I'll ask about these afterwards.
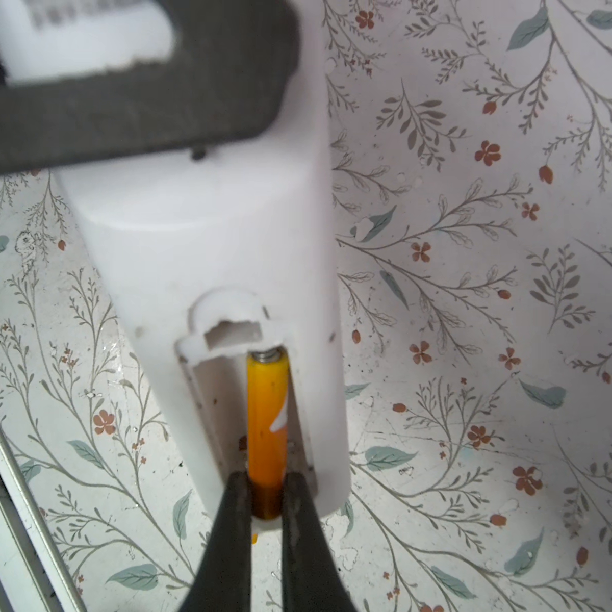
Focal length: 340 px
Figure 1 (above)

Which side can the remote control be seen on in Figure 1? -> Left.
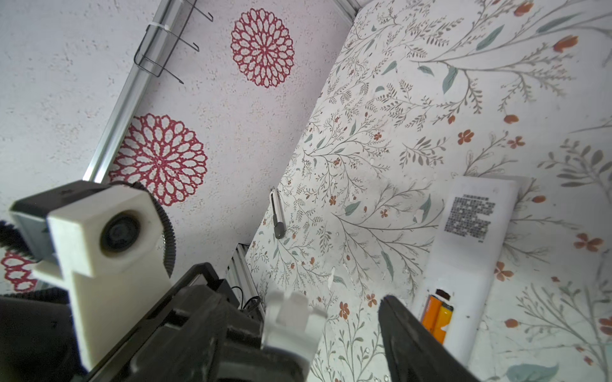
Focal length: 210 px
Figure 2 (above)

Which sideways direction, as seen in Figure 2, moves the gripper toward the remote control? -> Right.
